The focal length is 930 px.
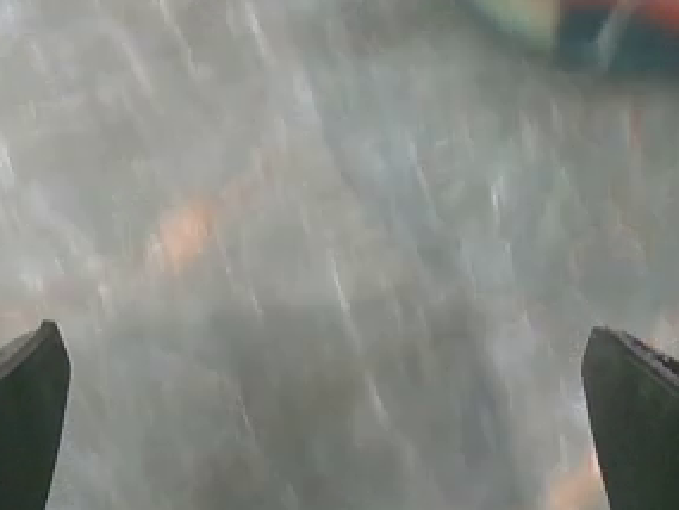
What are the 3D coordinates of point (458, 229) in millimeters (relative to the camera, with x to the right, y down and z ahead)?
(30, -6, 236)

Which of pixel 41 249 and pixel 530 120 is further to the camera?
pixel 530 120

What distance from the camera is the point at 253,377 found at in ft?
0.714

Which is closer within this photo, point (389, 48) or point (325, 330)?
point (325, 330)

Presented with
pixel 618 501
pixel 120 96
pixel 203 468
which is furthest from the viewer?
pixel 120 96

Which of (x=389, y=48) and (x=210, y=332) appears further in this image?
(x=389, y=48)

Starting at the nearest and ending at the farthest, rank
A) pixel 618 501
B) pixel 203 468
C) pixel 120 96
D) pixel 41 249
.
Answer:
1. pixel 618 501
2. pixel 203 468
3. pixel 41 249
4. pixel 120 96

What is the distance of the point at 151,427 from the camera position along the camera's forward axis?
212 millimetres

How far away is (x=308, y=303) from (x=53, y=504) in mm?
73

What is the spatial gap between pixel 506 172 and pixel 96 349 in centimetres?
11.2

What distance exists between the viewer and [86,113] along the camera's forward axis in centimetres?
24.6

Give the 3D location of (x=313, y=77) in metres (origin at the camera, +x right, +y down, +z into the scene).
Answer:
(-0.007, -0.049, 0.255)

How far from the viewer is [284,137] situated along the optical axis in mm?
246

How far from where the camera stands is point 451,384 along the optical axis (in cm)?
21.9

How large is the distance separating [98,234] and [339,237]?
0.060 metres

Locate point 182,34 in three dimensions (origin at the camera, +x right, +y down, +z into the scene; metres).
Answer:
(-0.044, -0.062, 0.259)

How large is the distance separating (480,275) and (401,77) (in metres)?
0.062

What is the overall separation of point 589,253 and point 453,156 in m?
0.043

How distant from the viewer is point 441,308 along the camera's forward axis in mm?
227

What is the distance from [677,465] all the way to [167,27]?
0.193 m

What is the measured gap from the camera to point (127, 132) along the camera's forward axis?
9.62 inches

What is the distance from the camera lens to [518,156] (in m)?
0.246

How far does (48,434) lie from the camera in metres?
0.142
